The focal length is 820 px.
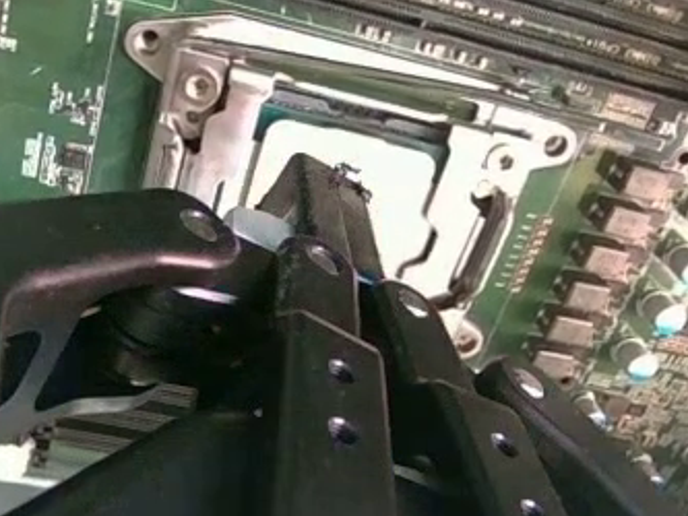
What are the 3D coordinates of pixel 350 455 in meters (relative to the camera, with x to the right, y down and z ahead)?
(0.000, 0.019, 0.081)

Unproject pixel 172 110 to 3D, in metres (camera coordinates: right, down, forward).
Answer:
(-0.037, -0.032, 0.173)

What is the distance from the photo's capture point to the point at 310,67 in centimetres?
17.4

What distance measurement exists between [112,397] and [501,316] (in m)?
0.133

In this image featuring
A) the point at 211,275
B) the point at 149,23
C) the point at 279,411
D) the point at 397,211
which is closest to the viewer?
the point at 279,411

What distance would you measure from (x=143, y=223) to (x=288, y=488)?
0.156ft

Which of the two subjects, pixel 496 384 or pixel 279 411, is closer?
pixel 279 411

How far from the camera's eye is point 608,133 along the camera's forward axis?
19.7cm

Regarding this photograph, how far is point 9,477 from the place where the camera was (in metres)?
0.209

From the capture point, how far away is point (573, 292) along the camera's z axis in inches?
8.20

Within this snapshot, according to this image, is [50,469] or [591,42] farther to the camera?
[50,469]

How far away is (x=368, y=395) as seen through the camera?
93mm

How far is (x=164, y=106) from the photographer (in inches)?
6.76

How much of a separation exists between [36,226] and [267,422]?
0.116ft

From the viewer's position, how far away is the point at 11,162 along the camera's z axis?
178mm

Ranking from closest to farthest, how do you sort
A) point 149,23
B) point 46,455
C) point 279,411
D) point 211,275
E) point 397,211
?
1. point 279,411
2. point 211,275
3. point 149,23
4. point 397,211
5. point 46,455

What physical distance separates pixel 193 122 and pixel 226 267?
0.241 feet

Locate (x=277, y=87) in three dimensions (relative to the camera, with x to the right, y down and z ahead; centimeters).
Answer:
(-1.5, -3.7, 17.7)

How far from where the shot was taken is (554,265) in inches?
8.37

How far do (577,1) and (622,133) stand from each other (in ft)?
0.118

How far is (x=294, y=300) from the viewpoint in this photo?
0.355 feet

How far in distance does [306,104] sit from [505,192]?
5.2 centimetres

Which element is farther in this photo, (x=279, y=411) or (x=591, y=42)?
(x=591, y=42)
